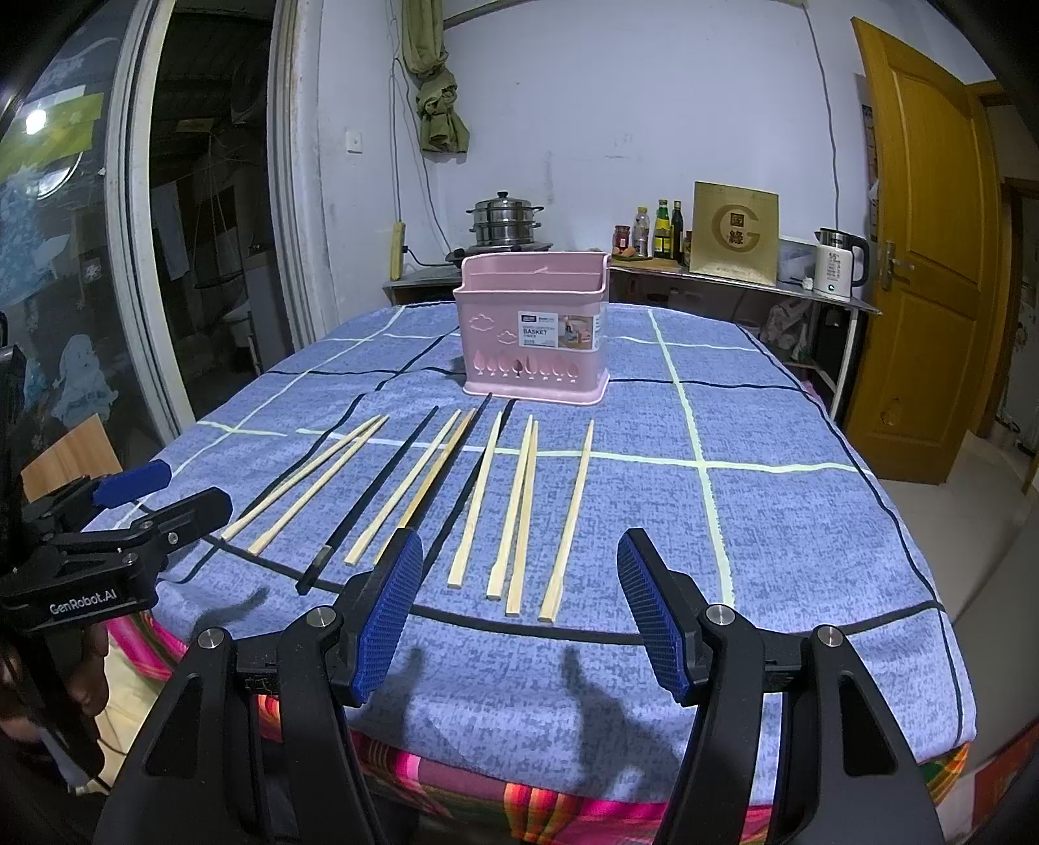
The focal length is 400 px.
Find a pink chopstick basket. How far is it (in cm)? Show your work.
Pixel: (532, 312)
Edge pixels: (459, 327), (604, 328)
Span in the image = sqrt((604 - 459)^2 + (328 - 327)^2) = 145 px
True span: about 14.2 cm
Distance = focal length * true span / span in the image = 400 * 14.2 / 145 = 39.2 cm
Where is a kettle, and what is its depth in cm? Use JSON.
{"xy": [835, 259], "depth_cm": 88.5}
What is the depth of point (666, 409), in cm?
35.5
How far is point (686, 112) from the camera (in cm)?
113.6
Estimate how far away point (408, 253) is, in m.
1.503
